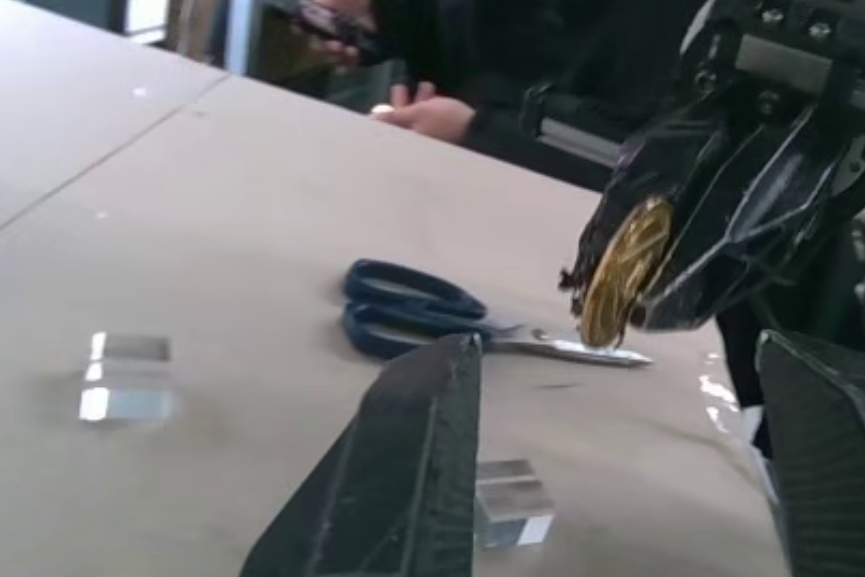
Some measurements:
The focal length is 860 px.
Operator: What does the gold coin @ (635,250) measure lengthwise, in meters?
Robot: 0.028m.
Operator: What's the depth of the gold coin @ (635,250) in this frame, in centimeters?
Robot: 14.4cm.
